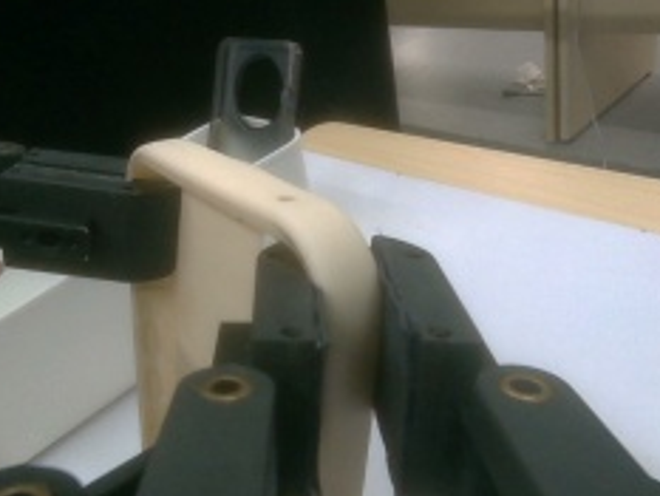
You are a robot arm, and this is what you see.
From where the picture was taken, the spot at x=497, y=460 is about 6.3 cm away.
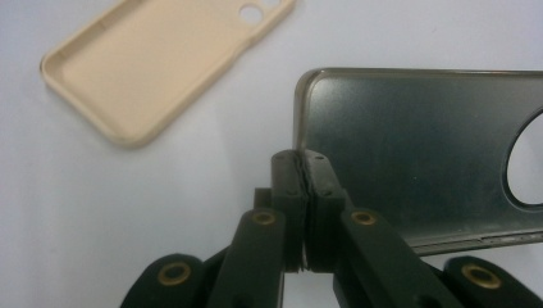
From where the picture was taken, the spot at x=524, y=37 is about 22.5 cm away.
